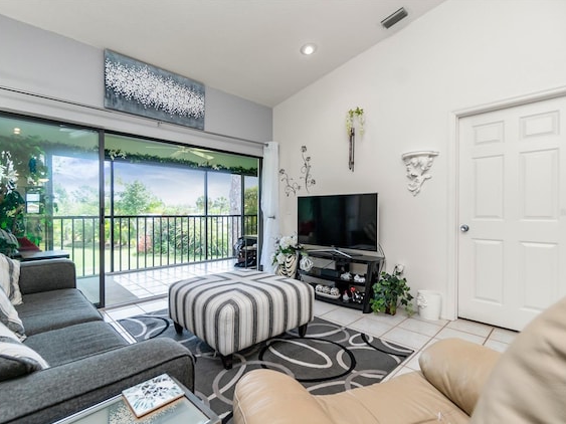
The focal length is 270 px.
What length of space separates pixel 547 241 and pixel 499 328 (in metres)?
0.86

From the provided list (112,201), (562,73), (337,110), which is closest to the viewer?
(562,73)

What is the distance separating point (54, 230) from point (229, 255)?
3.76 meters

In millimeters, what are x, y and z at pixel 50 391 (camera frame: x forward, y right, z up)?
(641, -564, -435)

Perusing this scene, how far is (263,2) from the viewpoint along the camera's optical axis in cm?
241

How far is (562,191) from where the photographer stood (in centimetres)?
220

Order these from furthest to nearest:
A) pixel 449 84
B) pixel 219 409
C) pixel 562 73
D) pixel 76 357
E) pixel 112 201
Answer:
pixel 112 201, pixel 449 84, pixel 562 73, pixel 219 409, pixel 76 357

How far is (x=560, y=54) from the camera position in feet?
7.06

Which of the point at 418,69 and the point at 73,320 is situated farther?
the point at 418,69

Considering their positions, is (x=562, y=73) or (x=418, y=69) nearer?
(x=562, y=73)

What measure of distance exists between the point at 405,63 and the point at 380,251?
206 cm

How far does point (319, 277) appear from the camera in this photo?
3284 mm

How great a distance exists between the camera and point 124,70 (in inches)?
109

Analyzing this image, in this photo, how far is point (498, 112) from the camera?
97.9 inches

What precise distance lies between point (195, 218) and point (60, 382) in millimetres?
5087

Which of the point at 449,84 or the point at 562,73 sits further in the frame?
the point at 449,84

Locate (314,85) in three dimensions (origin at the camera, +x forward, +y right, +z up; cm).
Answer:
(384, 43, 178)

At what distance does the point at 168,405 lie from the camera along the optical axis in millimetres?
690

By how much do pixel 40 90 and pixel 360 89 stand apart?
3.25 m

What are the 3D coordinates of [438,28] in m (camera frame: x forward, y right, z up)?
(2.72, 1.53, 1.81)

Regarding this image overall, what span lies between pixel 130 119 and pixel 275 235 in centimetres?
245

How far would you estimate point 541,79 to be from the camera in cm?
223

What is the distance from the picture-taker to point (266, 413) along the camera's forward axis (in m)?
0.69
